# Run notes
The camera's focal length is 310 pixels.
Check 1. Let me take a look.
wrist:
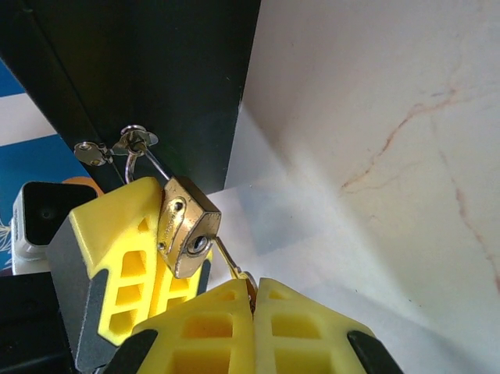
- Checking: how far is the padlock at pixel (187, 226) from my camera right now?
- 11.0 centimeters.
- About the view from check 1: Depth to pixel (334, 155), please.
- 9.2 centimeters.
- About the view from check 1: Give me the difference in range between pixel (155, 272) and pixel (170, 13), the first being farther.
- 2.2 centimeters.
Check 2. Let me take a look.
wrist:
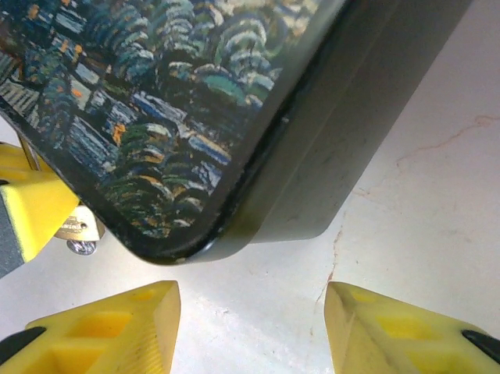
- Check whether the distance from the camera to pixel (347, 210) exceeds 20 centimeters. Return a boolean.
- False
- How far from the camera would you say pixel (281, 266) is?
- 12.7 centimeters.
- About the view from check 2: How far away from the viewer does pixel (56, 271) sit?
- 19.4 centimeters.
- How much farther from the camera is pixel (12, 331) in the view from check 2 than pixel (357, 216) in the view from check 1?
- 11.9 centimeters.
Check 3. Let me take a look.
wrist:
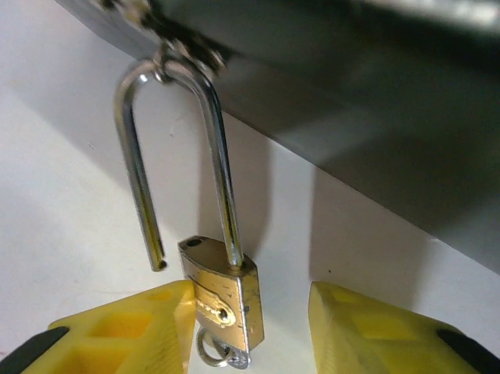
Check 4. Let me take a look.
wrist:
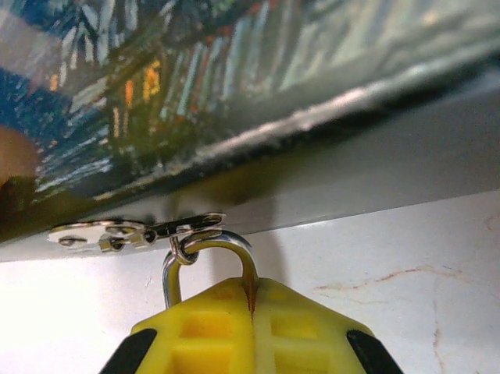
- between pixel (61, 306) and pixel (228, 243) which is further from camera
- Pixel (61, 306).
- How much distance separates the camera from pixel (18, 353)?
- 24.1 centimeters.
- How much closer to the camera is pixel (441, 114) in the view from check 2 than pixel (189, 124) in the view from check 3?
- 2.1 centimeters.
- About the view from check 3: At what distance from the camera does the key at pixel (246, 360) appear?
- 9.9 centimeters.
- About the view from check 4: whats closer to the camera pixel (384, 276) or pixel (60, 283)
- Pixel (384, 276).
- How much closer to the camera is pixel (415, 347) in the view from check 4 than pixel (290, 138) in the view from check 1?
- 2.6 centimeters.
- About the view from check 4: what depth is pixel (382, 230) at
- 10.0 centimeters.
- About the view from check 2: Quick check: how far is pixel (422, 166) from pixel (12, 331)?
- 26.6 centimeters.
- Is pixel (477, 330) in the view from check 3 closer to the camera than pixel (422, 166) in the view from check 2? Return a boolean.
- True
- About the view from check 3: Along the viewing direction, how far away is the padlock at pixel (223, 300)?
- 8.4 centimeters.
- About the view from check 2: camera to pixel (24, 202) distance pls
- 11.8 centimeters.
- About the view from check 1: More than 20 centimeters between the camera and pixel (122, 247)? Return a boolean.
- False
